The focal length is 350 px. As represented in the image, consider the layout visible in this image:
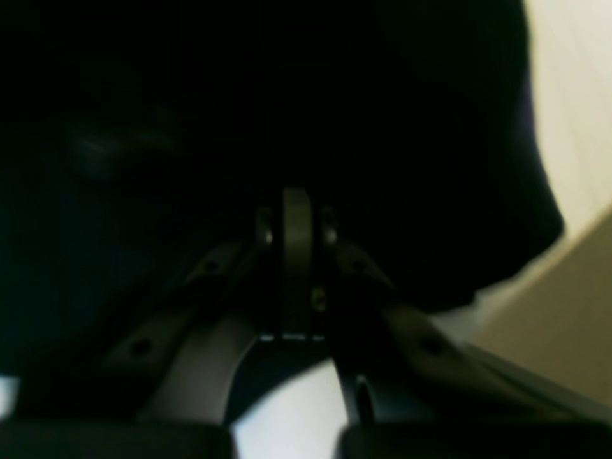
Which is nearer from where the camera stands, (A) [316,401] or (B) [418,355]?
(B) [418,355]

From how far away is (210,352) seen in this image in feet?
0.23

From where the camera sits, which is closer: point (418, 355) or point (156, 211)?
point (418, 355)

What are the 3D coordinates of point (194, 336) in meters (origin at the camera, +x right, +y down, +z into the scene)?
(-0.021, 0.020, 0.064)

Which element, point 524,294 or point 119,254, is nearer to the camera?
point 119,254

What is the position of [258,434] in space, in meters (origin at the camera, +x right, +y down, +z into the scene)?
(-0.021, 0.090, 0.150)

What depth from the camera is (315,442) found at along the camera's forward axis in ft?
0.51

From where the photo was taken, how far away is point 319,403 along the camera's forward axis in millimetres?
155

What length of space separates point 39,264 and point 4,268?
0.49 inches

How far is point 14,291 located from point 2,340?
2.0 centimetres

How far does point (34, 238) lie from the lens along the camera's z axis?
0.13 m

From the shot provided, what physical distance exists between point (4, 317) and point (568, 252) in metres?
0.27

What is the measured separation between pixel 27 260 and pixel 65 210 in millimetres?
24

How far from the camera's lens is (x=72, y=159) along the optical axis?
0.13m

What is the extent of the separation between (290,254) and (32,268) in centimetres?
10.8

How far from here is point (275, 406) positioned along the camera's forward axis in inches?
5.93

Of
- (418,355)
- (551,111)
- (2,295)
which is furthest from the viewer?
(551,111)

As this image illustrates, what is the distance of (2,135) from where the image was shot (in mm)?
125

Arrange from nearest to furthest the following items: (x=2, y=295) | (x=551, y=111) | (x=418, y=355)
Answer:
(x=418, y=355)
(x=2, y=295)
(x=551, y=111)

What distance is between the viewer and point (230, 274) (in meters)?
0.08

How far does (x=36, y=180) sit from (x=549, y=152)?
23.7 cm

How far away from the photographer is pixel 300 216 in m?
0.10

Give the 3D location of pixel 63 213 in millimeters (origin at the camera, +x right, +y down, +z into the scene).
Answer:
(-95, -6, 131)
